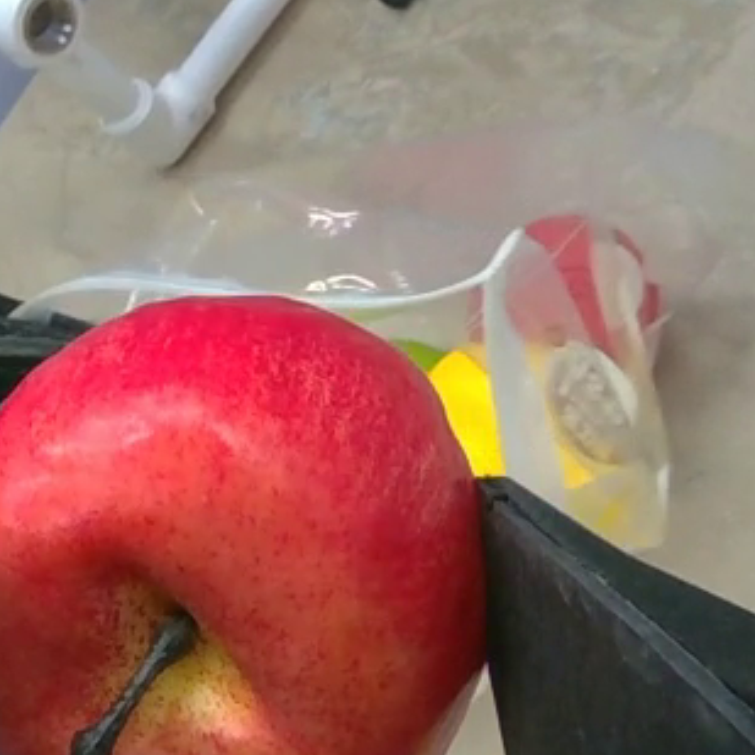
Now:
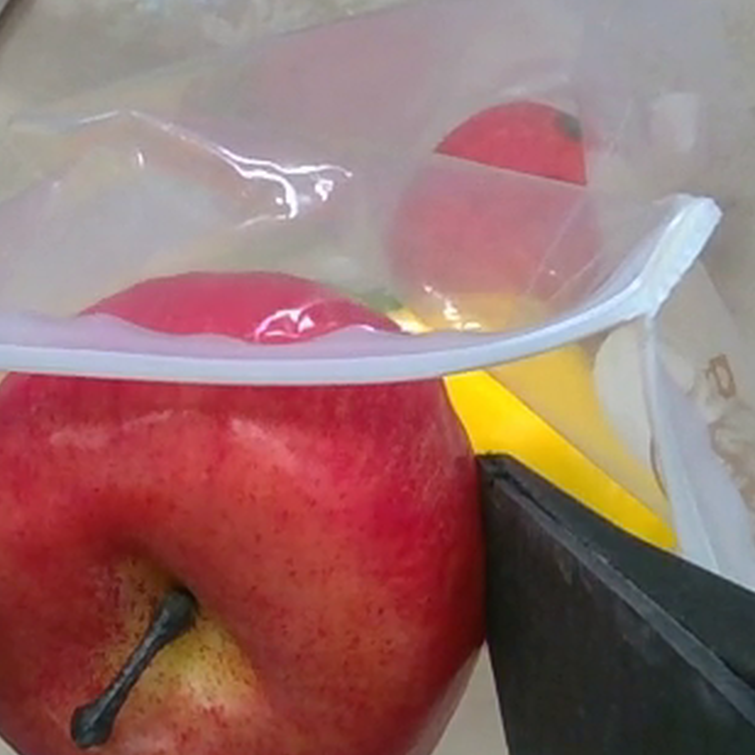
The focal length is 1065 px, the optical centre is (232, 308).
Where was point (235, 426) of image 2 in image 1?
moved
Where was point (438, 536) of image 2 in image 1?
moved
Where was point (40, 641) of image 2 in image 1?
moved
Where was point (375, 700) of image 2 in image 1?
moved
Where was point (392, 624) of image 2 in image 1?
moved
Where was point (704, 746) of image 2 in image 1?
on the gripper
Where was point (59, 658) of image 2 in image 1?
moved
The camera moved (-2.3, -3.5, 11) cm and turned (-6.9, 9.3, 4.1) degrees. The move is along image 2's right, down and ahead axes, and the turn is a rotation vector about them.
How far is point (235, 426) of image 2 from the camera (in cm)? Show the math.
Same point in image 1: it moved, so can't triangulate
Depth by eye ≈ 11.6 cm
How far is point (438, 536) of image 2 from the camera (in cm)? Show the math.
Same point in image 1: it moved, so can't triangulate
Depth by eye ≈ 12.1 cm
